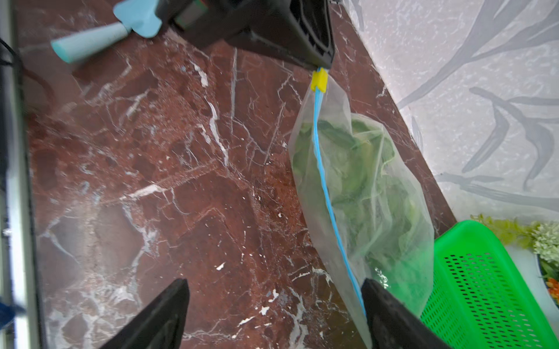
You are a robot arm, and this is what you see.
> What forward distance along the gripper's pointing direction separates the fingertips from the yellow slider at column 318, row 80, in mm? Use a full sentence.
For the fingertips to be even with the yellow slider at column 318, row 80, the arm must advance 89 millimeters.
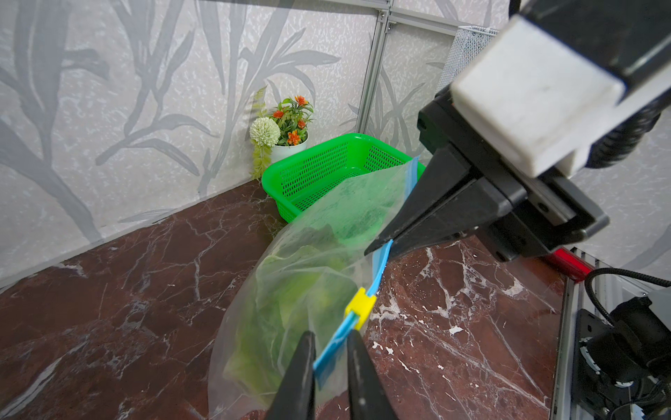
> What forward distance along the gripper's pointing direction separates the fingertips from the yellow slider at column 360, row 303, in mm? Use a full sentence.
For the fingertips to be even with the yellow slider at column 360, row 303, the arm must advance 13 millimeters.
